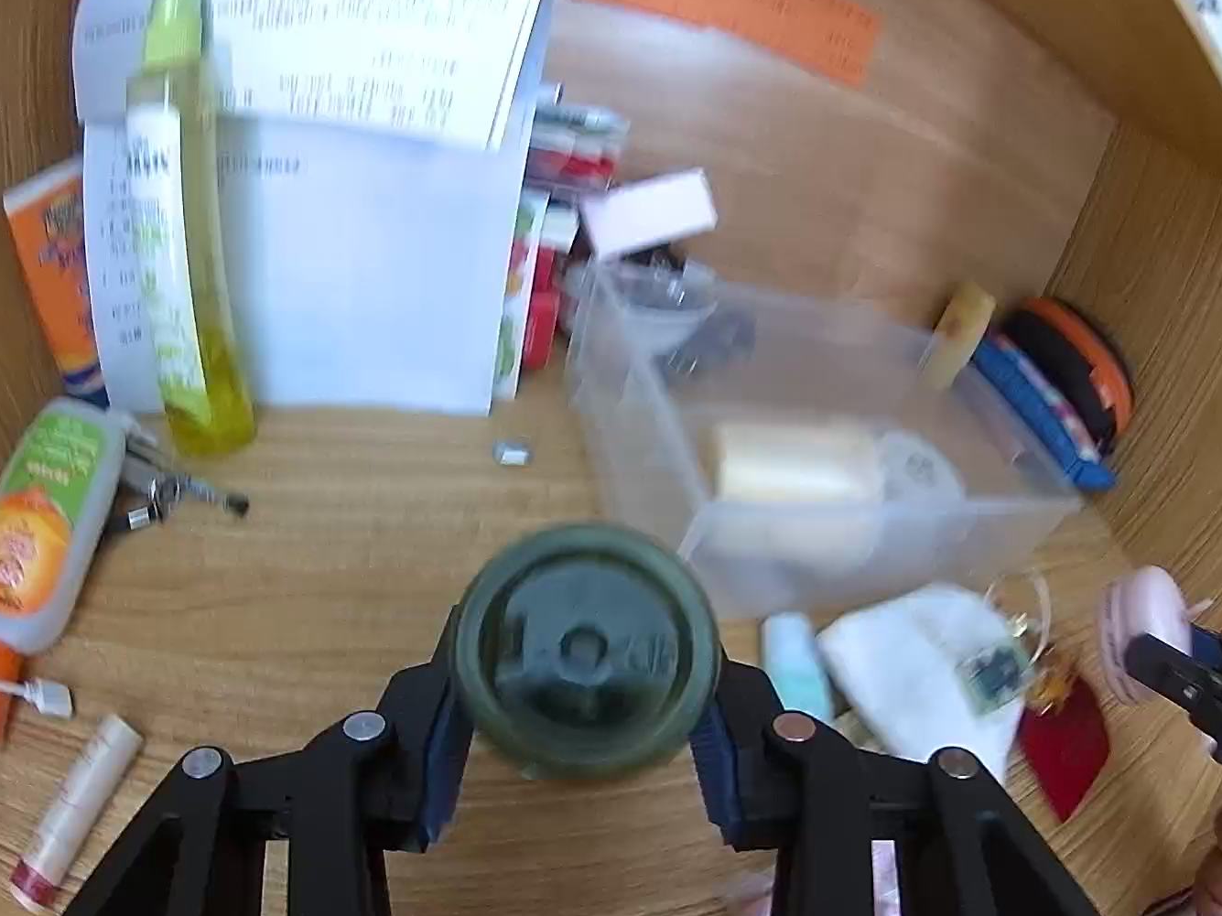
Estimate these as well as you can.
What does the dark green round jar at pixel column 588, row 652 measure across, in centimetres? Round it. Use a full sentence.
The estimated width of the dark green round jar at pixel column 588, row 652 is 4 centimetres.
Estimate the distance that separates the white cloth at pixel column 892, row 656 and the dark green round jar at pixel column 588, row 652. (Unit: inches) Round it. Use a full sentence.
A straight line from the white cloth at pixel column 892, row 656 to the dark green round jar at pixel column 588, row 652 would be 6 inches long.
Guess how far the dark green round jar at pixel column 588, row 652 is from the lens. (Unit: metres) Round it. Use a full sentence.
Seen from the camera, the dark green round jar at pixel column 588, row 652 lies at a depth of 0.08 metres.
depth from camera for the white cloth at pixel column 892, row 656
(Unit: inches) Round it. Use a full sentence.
In camera coordinates, the white cloth at pixel column 892, row 656 has a depth of 7 inches.
